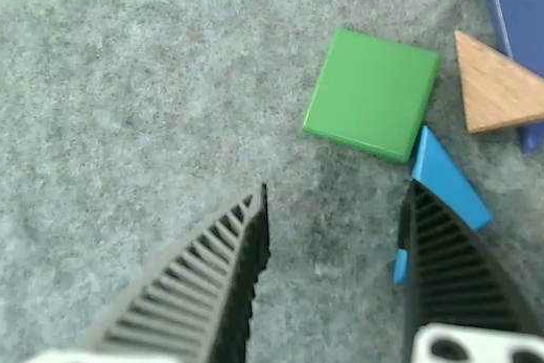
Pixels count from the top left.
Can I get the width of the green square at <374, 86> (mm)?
31
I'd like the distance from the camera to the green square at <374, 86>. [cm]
13.6
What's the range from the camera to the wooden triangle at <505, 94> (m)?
0.127
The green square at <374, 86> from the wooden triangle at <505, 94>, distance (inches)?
1.4
